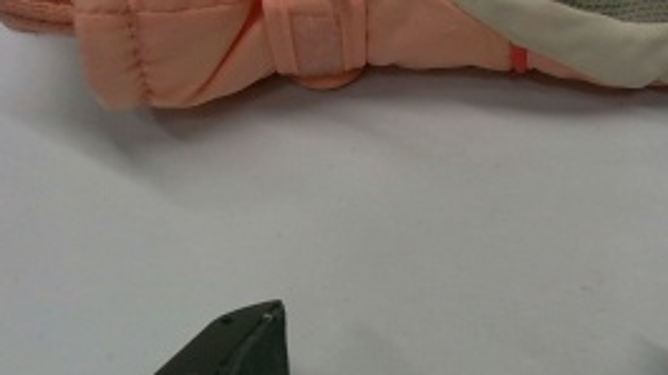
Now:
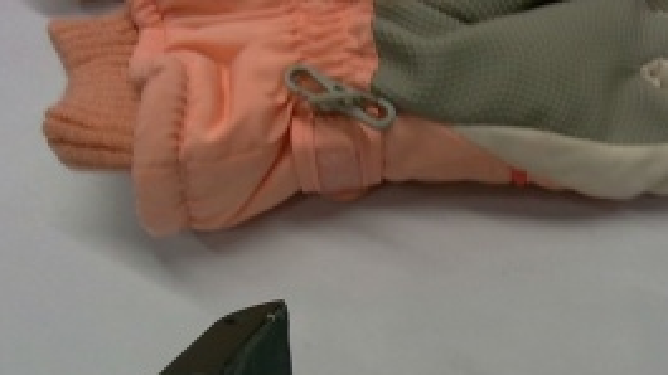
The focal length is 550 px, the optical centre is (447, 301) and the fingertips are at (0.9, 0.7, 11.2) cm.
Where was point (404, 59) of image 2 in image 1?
out of view
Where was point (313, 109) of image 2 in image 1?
out of view
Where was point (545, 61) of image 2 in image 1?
out of view
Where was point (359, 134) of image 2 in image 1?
out of view
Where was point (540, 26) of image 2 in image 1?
out of view
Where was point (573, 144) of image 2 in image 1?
[581, 16]
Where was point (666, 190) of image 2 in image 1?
out of view
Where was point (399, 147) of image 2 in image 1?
[385, 13]
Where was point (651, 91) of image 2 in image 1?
out of view
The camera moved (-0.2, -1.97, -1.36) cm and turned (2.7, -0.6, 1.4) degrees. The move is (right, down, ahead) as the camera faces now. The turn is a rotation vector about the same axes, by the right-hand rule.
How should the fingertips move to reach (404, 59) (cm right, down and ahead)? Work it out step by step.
In image 1: out of view, so can't triangulate
Depth by eye ~ 13.5 cm
Right of the camera = (x - centre x) * depth / focal length = (404 - 447) * 13.5 / 550 = -1.1 cm
Down from the camera = (y - centre y) * depth / focal length = (59 - 301) * 13.5 / 550 = -5.9 cm
From the fingertips = (right, down, depth) - fingertips = (-1.1, -5.9, 13.5) - (0.9, 0.7, 11.2) = (-2.0, -6.6, 2.3) cm
Between the fingers? no
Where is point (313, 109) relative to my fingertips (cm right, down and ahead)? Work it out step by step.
In image 1: out of view, so can't triangulate
Depth by eye ~ 13.5 cm
Right of the camera = (x - centre x) * depth / focal length = (313 - 447) * 13.5 / 550 = -3.3 cm
Down from the camera = (y - centre y) * depth / focal length = (109 - 301) * 13.5 / 550 = -4.7 cm
From the fingertips = (right, down, depth) - fingertips = (-3.3, -4.7, 13.5) - (0.9, 0.7, 11.2) = (-4.2, -5.4, 2.3) cm
Between the fingers? no
